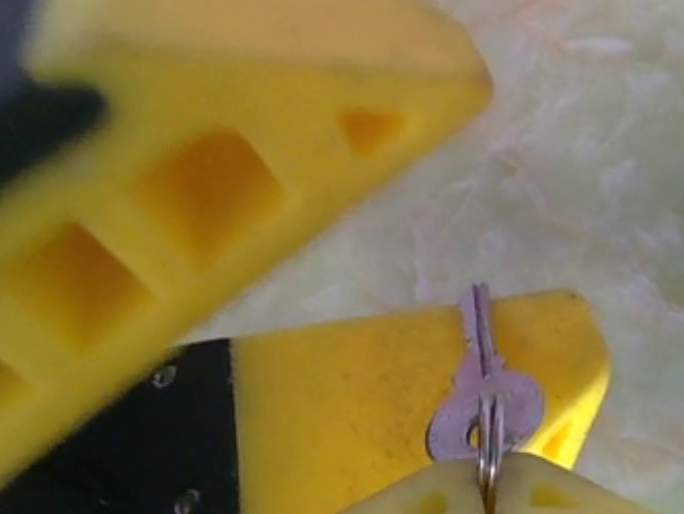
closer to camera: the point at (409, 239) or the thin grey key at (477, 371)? the thin grey key at (477, 371)
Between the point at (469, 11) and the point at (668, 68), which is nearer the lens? the point at (668, 68)
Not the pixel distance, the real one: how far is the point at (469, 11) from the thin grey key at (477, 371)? approx. 11.3 in
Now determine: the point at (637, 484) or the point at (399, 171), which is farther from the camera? the point at (637, 484)
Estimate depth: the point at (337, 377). approx. 5.0 in
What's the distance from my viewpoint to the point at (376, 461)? approx. 4.5 in
